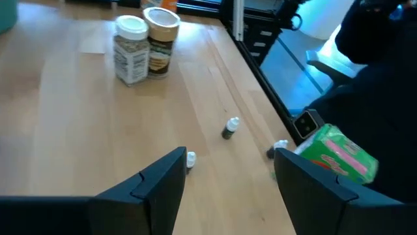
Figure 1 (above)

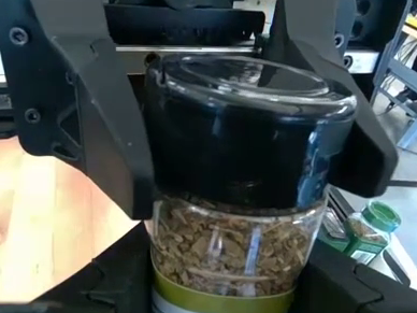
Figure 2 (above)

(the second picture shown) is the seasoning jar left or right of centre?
Right

